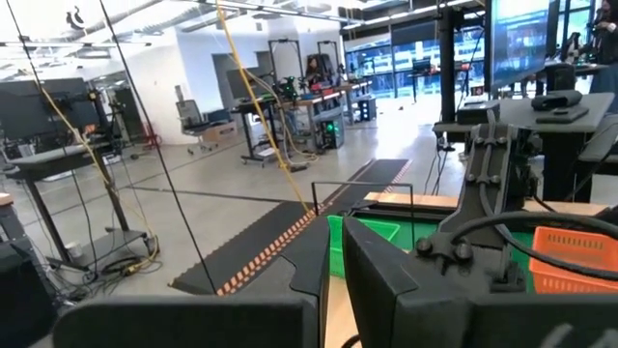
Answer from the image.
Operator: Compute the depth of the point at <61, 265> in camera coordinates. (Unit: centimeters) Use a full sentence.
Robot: The z-distance from the camera to the point at <61, 265> is 272.2 cm.
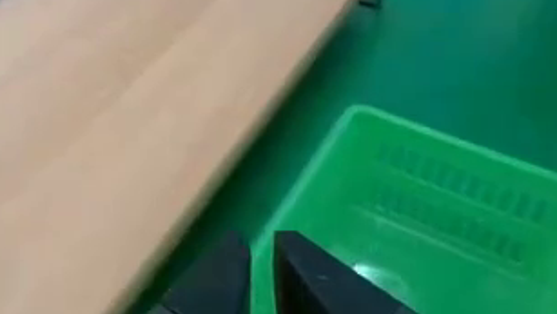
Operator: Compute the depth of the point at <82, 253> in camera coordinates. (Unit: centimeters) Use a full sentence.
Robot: The z-distance from the camera to the point at <82, 253> is 23.4 cm.
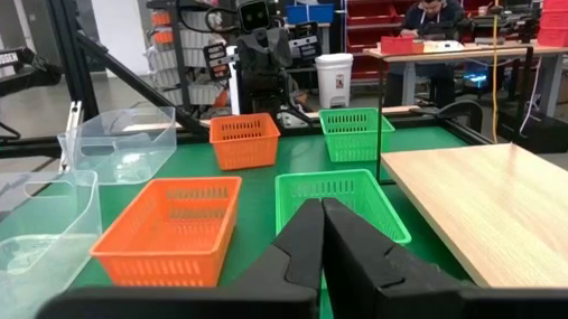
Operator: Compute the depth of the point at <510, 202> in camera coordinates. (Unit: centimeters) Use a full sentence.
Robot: The z-distance from the camera to the point at <510, 202> is 35.8 cm.
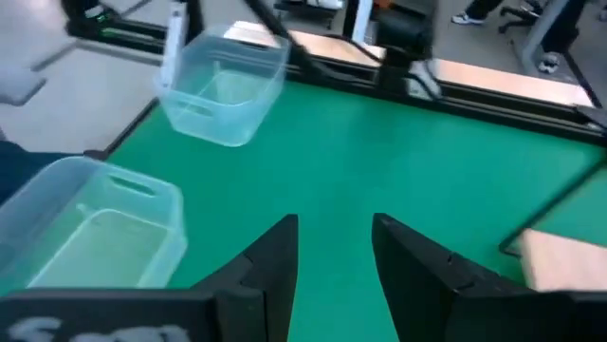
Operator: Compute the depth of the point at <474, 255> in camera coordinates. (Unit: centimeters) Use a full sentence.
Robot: The z-distance from the camera to the point at <474, 255> is 35.8 cm.
